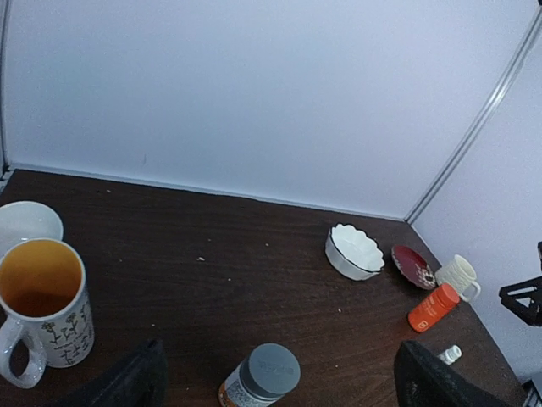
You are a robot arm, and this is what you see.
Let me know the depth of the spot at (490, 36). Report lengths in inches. 21.8
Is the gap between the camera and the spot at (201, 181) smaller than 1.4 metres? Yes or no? Yes.
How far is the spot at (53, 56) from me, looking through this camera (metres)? 0.317
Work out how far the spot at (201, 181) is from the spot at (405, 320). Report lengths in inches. 20.4
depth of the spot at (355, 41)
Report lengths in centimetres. 48.9
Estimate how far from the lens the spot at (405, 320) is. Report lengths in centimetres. 52.2
